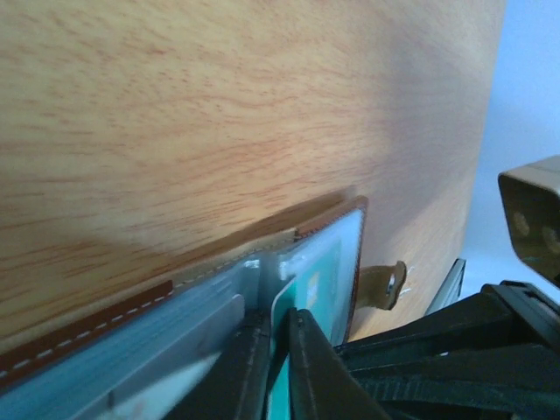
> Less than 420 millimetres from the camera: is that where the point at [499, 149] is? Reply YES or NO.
NO.
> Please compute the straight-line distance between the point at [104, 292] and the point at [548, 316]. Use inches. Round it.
About 7 inches.
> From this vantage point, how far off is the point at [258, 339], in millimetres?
About 76 millimetres.
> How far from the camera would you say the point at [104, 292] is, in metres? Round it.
About 0.06 metres.
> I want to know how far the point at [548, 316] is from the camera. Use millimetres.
About 140 millimetres.
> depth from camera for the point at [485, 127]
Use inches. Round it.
About 22 inches.
